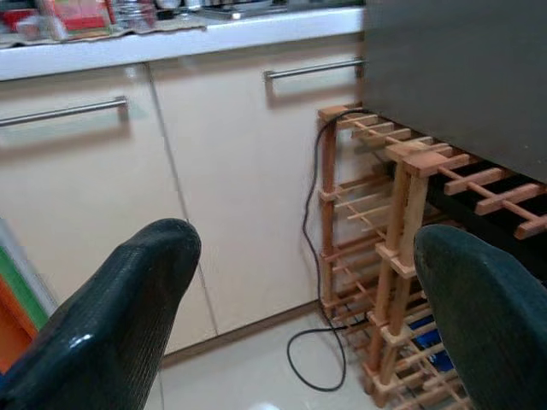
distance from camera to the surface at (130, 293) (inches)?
~2.5in.
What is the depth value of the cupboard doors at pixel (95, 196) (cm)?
~60.7cm.
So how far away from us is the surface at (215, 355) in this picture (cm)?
~93.2cm.
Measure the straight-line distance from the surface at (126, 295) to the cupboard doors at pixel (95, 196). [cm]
~61.7cm.
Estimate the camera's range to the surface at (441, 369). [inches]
~27.2in.
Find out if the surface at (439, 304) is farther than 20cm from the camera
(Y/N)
N.
